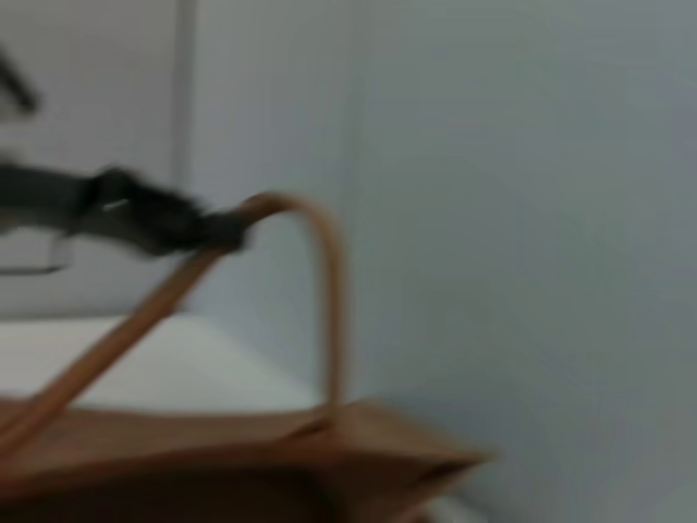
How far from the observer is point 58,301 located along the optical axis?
0.88 m

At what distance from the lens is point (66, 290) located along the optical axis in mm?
886

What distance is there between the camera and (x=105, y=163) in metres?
0.86
